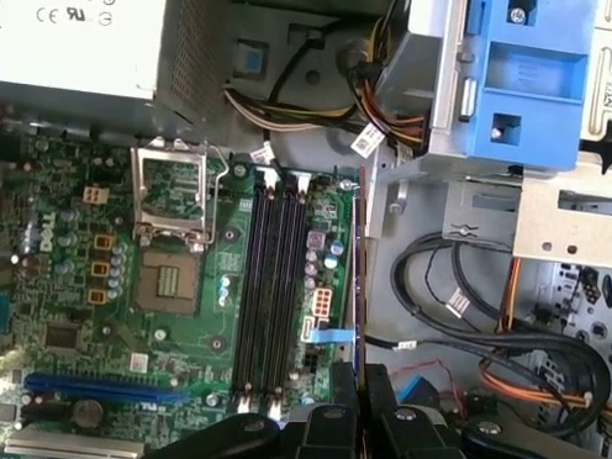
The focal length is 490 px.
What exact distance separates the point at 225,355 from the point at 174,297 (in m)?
0.052

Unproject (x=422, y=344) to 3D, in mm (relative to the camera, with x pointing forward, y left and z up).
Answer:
(341, -82, -81)

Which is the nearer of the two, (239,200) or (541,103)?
(541,103)

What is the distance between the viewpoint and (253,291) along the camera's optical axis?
1.072ft

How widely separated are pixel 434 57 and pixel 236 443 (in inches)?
6.73

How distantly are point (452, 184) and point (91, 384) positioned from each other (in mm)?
265

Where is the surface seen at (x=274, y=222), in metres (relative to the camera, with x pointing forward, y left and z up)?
(0.324, 0.021, 0.005)

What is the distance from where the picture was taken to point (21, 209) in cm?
33.1

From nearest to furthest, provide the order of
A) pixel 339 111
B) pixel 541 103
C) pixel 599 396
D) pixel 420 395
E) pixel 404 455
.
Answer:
pixel 404 455 < pixel 541 103 < pixel 599 396 < pixel 420 395 < pixel 339 111

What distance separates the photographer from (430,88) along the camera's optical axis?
254 millimetres

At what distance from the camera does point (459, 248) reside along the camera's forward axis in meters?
0.337

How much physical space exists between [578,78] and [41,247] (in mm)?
326

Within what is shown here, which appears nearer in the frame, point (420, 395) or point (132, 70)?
point (132, 70)

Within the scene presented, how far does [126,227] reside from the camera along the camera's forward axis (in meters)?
0.330

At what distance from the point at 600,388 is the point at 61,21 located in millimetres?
306

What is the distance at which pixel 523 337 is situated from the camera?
0.299 metres

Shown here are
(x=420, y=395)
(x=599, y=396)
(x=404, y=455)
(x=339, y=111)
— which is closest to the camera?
(x=404, y=455)

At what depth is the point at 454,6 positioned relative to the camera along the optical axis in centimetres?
17.6

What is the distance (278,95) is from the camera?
0.334 meters

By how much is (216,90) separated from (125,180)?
3.63 inches

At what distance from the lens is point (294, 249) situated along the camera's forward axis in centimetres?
32.3

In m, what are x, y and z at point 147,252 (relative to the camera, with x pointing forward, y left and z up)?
(0.328, 0.105, -0.015)

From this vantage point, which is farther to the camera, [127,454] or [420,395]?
[127,454]
